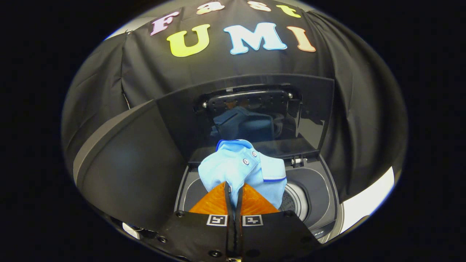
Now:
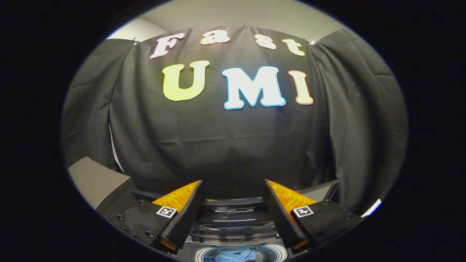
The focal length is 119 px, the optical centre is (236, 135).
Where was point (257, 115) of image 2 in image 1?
[262, 56]
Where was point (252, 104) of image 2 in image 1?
[256, 48]
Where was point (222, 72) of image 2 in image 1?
[224, 30]
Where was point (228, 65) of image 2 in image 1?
[228, 24]
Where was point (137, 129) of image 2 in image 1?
[152, 89]
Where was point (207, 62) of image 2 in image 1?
[208, 25]
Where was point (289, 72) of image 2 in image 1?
[287, 27]
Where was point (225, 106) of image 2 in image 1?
[231, 52]
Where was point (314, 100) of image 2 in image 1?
[317, 49]
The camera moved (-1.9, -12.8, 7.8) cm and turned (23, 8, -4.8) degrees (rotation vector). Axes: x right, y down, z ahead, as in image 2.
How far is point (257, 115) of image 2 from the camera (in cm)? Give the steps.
In image 1: (262, 56)
Lens distortion: too large to triangulate
Estimated depth ≈ 65.5 cm
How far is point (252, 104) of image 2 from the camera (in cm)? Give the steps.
In image 1: (256, 48)
Lens distortion: too large to triangulate
Estimated depth ≈ 64.5 cm
